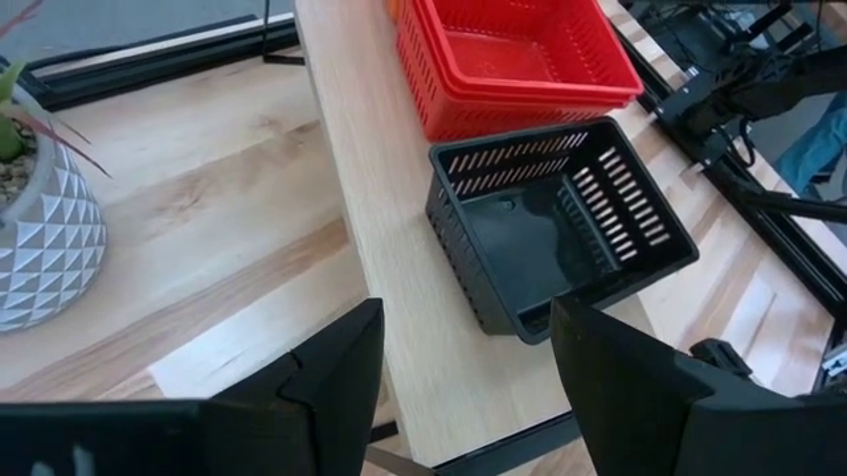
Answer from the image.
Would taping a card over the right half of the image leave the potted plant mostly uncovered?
yes
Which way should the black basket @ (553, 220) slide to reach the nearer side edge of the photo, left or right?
right
